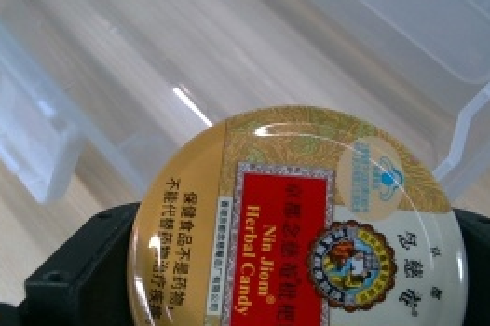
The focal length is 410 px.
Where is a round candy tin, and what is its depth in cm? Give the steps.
Location: (299, 278)
Edges: (129, 262), (462, 262)
Span in the image = 462 − 129 = 333 px
Physical span ≈ 5.8 cm
Distance from the camera = focal length × physical span ÷ span in the image = 410 × 5.8 ÷ 333 = 7.1 cm
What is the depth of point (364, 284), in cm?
6.9
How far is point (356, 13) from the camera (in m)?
0.319
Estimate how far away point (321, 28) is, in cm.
31.2
